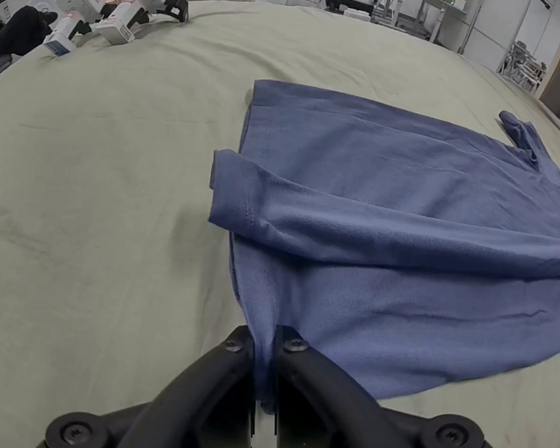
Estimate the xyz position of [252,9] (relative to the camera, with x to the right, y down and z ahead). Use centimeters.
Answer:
(-6.9, -59.8, 55.8)

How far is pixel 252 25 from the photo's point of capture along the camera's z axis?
44.4cm

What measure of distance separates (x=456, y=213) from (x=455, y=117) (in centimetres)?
22.9

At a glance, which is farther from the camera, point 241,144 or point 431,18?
point 431,18

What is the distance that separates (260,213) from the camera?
154 mm

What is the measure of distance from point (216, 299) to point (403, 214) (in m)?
0.140

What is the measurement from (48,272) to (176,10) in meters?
0.625

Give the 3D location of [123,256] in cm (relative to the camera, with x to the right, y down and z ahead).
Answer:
(-9.7, 2.1, 14.2)

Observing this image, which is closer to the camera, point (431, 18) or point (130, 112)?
point (130, 112)

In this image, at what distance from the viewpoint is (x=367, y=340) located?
138mm

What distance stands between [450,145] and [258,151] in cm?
22.8

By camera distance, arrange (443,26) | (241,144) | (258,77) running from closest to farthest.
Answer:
1. (241,144)
2. (258,77)
3. (443,26)

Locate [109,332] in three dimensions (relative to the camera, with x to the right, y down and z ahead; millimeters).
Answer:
(-93, 61, 115)

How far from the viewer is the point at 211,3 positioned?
0.587 meters

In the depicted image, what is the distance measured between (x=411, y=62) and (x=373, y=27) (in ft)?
1.010

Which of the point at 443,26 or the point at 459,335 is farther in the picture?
the point at 443,26

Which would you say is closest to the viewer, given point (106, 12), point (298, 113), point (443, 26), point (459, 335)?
point (459, 335)

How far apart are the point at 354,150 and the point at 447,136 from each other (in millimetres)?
158

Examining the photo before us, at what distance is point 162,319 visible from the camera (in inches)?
4.95

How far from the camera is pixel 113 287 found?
13.0 centimetres

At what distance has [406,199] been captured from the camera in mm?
194

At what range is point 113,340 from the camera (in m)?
0.114

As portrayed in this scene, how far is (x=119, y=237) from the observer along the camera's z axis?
0.489ft
